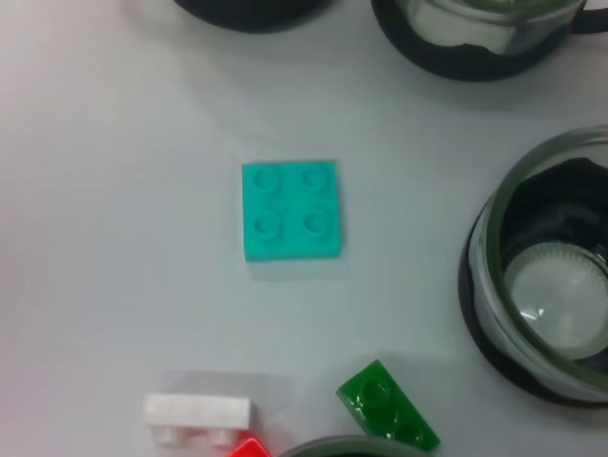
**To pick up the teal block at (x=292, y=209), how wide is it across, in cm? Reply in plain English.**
The teal block at (x=292, y=209): about 3.2 centimetres.

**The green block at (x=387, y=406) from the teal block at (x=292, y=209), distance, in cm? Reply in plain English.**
Approximately 7.1 centimetres.

